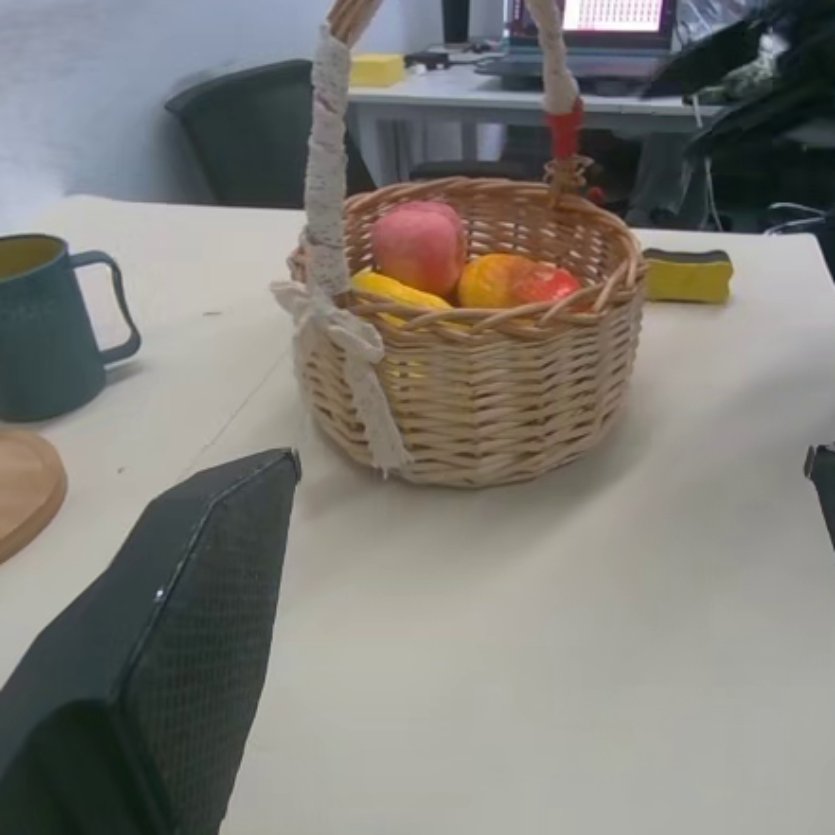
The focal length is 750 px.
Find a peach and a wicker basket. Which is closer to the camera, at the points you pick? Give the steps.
Peach: at (417, 235), depth ≈ 43.9 cm
Wicker basket: at (500, 396), depth ≈ 34.7 cm
Depths: 34.7 < 43.9
Answer: wicker basket
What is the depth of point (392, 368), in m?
0.340
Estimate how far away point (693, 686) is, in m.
0.288
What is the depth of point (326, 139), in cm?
29.1
